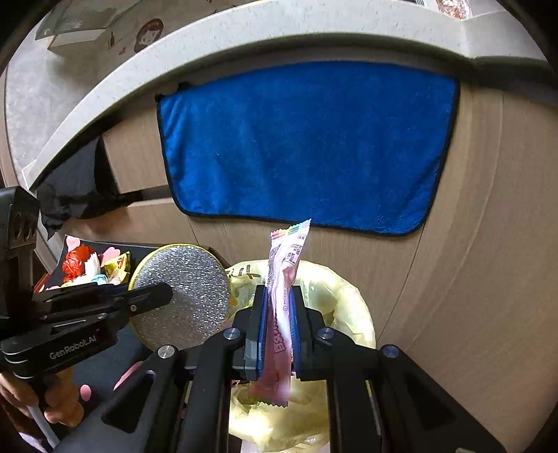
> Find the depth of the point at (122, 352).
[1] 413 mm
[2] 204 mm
[2]
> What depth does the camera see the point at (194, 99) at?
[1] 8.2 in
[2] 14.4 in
[1]
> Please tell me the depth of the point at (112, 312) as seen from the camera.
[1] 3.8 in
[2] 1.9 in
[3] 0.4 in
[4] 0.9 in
[1]
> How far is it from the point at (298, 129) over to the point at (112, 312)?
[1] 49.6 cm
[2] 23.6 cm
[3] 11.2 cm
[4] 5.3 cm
[2]
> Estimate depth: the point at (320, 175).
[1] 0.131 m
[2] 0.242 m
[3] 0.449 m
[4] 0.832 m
[2]
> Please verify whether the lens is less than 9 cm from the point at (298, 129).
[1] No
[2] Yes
[1]
